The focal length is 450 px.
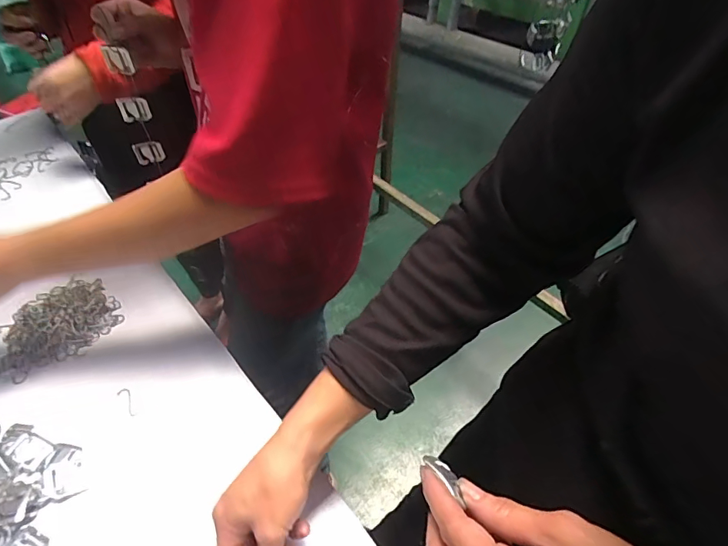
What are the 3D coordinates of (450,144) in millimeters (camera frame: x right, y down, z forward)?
(410, -622, 2241)

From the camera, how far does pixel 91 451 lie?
41.5cm

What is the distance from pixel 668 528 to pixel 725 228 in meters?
0.178

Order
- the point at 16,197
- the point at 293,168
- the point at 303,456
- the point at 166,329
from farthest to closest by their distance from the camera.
the point at 16,197 → the point at 166,329 → the point at 293,168 → the point at 303,456

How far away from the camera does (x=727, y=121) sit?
0.185 meters

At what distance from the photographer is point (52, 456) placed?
40.6cm

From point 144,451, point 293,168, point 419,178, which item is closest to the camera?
point 293,168

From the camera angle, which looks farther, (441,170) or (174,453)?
(441,170)

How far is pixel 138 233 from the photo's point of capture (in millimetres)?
376

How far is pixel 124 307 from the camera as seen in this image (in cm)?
52.9

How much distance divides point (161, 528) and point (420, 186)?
1788 mm

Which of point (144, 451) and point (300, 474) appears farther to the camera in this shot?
point (144, 451)

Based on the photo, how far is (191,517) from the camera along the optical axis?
0.383m

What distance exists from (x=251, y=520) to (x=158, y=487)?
0.144m

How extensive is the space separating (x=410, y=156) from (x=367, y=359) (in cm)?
188.7

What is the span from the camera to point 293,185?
0.389m

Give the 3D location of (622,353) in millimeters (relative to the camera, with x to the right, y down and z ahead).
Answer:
(151, 47, 281)

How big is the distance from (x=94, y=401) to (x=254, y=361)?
0.268 metres

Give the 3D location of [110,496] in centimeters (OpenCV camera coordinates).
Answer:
(-22.9, 20.1, 39.1)

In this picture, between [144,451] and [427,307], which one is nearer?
[427,307]

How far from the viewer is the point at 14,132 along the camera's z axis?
29.68 inches

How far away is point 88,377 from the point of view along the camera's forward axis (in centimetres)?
46.8

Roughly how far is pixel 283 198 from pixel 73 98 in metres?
0.491
